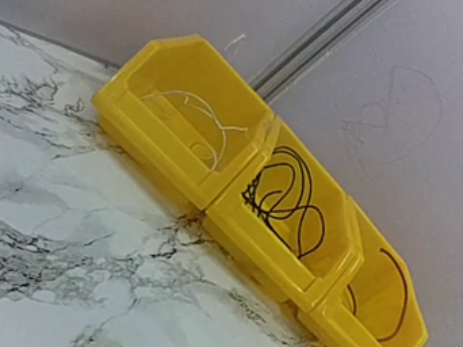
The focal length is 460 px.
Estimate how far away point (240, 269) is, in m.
0.383
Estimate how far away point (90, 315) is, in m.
0.230
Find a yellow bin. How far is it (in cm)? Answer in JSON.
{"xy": [178, 106], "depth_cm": 48.3}
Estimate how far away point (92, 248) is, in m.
0.264
